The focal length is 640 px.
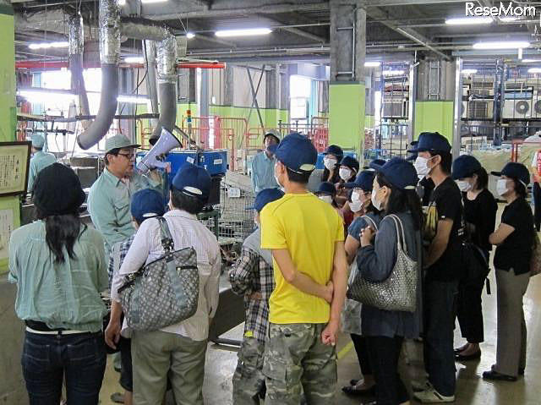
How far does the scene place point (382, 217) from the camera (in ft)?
11.8

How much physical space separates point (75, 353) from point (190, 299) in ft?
1.75

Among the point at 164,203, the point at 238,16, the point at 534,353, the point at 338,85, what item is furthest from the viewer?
the point at 238,16

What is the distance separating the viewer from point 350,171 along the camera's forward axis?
673 cm

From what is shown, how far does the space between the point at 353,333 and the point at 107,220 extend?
1797 millimetres

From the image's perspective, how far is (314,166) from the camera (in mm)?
2904

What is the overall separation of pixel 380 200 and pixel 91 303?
168cm

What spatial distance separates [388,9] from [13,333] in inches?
416

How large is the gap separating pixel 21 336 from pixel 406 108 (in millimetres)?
18598

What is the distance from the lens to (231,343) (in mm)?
5402

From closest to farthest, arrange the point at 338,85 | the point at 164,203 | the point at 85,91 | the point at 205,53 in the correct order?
the point at 164,203 → the point at 85,91 → the point at 338,85 → the point at 205,53

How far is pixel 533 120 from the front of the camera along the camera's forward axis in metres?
19.4

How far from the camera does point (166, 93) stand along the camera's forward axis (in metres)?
6.74

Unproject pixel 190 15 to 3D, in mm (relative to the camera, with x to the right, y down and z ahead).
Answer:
(-1426, -3336, 11375)

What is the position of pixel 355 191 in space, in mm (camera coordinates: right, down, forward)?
(588, -76, 4410)

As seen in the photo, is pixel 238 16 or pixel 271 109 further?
pixel 271 109

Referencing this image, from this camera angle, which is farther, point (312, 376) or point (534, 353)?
point (534, 353)

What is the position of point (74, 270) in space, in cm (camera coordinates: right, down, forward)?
(-83, 29, 272)

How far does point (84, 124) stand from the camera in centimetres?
700

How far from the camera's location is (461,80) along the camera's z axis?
1781cm

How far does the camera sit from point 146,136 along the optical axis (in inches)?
723

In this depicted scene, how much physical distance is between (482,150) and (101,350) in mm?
15721

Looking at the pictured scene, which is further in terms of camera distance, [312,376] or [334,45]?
[334,45]
